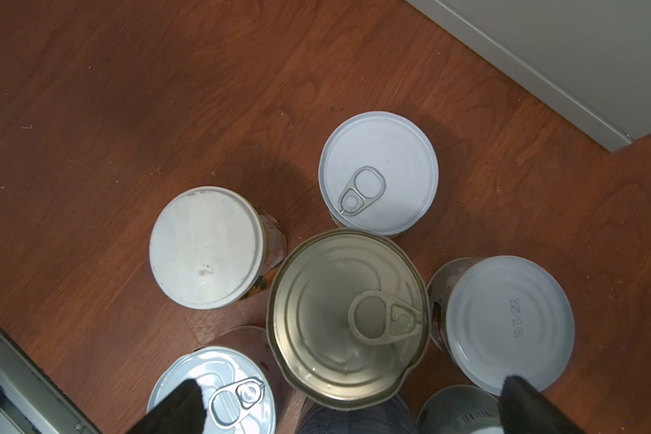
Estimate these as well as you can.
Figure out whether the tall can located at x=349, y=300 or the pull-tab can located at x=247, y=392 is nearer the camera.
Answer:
the tall can
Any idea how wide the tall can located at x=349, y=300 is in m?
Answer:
0.074 meters
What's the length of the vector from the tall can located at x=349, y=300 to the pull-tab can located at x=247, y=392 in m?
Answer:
0.093 meters
